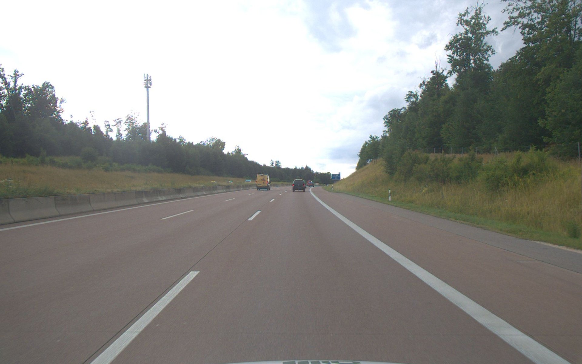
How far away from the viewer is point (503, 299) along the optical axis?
6.46m

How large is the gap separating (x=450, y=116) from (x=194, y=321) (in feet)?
246

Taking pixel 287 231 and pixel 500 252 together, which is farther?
pixel 287 231

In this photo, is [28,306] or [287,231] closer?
[28,306]

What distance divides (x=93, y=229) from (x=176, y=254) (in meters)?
6.33

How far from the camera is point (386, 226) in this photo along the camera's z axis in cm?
1709

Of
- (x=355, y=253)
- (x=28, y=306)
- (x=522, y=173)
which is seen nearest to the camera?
(x=28, y=306)

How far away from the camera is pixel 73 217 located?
65.0 feet

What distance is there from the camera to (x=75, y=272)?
809 centimetres

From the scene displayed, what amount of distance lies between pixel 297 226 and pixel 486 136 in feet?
160

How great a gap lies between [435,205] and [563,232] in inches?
581

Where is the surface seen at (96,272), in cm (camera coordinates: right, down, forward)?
(-331, 148, 813)

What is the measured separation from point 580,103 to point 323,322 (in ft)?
98.1

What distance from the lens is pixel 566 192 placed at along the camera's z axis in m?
20.3

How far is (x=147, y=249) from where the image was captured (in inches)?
430

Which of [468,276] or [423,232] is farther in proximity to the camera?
[423,232]

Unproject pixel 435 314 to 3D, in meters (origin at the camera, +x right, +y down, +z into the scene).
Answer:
(1.65, 1.52, 5.80)

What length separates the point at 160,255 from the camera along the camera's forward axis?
987cm

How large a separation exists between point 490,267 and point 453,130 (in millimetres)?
61535

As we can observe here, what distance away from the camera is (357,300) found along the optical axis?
637 centimetres

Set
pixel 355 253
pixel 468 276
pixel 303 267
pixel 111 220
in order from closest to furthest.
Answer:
pixel 468 276
pixel 303 267
pixel 355 253
pixel 111 220

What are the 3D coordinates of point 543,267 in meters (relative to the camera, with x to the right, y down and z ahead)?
(4.53, 1.54, 8.94)

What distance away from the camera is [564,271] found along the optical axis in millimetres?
8622
